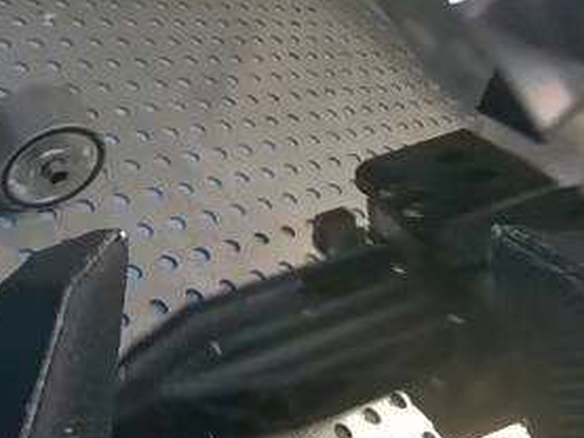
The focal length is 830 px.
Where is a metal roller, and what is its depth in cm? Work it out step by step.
Position in the image: (41, 146)
Edges: (12, 94), (65, 199)
Span in the image = √((65 - 12)² + (199 - 94)²) = 118 px
Physical span ≈ 3.7 cm
Distance = focal length × physical span / span in the image = 830 × 3.7 / 118 = 26.0 cm
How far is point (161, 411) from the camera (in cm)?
16.9
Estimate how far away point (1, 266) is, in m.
0.237
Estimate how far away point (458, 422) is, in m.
0.176
